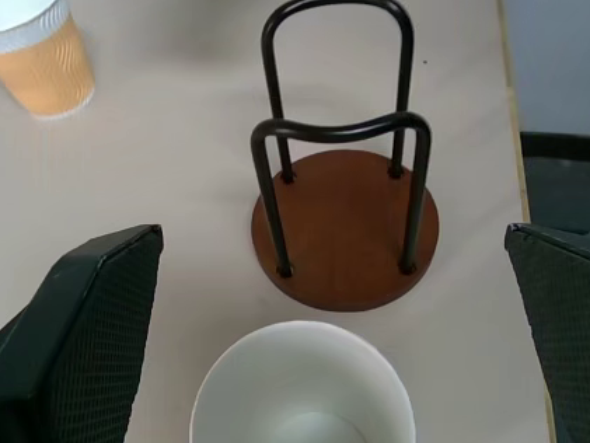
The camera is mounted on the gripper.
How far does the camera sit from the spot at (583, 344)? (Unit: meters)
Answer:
0.080 m.
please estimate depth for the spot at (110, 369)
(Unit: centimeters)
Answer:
7.6 cm.
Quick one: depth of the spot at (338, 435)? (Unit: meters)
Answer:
0.248 m.
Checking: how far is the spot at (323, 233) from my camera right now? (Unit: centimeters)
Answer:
30.4 cm.
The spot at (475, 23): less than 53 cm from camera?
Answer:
Yes.
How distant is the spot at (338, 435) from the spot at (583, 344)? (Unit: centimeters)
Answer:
18.6 cm.
